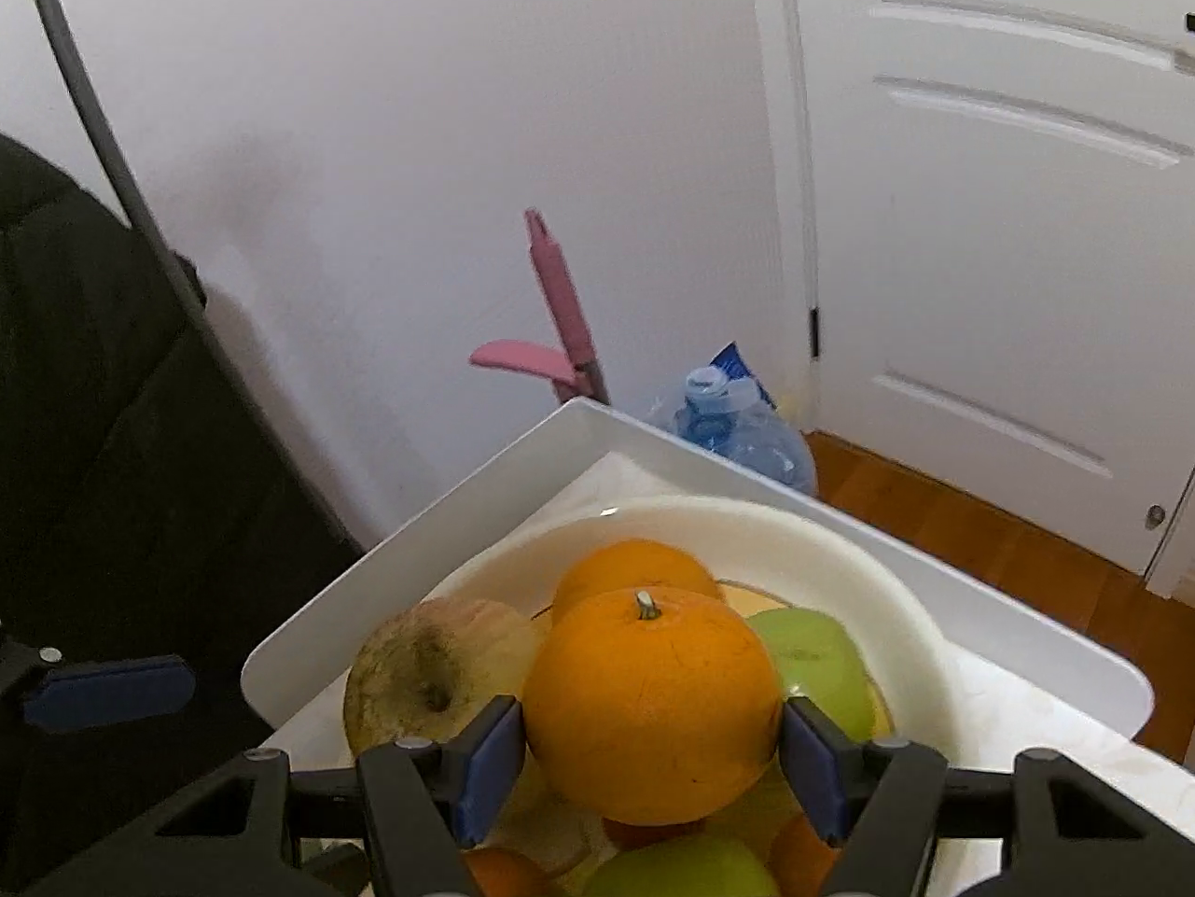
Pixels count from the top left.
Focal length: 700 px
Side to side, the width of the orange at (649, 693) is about 5.0 centimetres.
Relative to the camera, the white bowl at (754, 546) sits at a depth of 25.6 centimetres.
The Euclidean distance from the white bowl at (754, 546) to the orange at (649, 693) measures 14.3 centimetres.
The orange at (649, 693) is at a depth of 12.1 centimetres.
